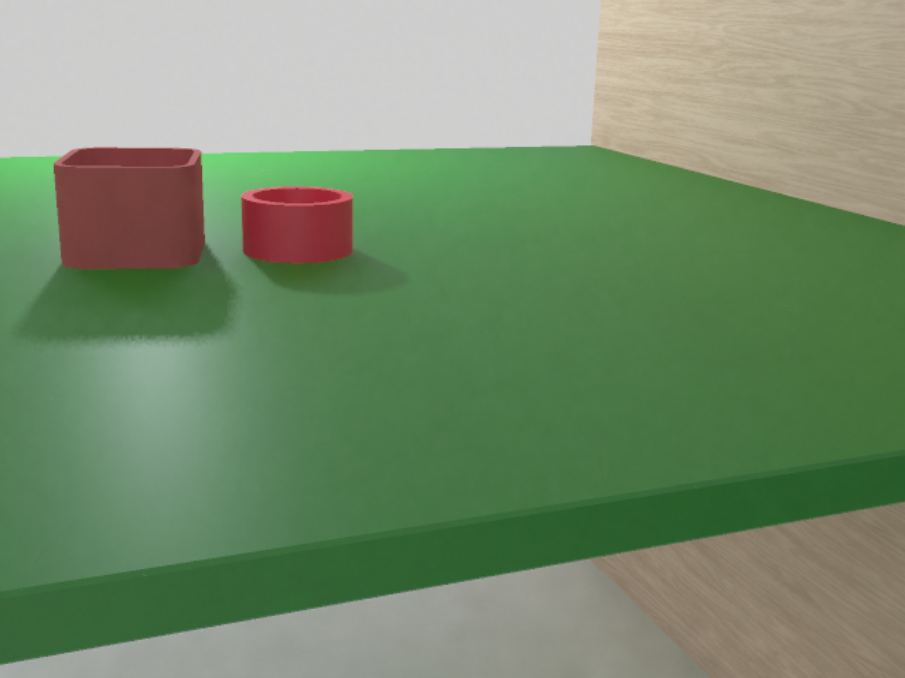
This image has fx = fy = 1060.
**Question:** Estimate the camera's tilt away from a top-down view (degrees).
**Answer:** 73 deg

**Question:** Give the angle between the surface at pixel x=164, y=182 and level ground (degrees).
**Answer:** 90 deg

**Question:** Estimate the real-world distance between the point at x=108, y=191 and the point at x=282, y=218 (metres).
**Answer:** 0.136 meters

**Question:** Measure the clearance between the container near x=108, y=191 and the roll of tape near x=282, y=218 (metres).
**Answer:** 0.034 meters

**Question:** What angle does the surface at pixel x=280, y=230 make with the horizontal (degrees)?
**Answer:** 90 deg

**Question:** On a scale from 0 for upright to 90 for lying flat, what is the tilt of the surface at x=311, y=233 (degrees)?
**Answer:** 0 deg

